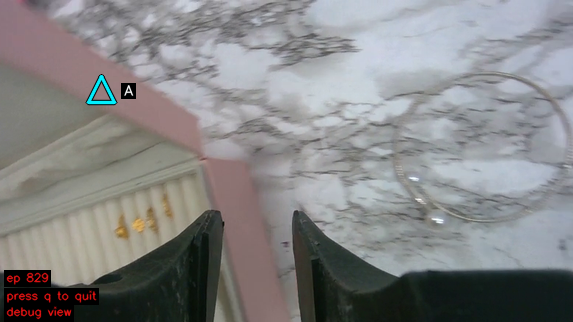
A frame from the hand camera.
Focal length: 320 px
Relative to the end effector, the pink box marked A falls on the left.
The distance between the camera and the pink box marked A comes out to 132mm.
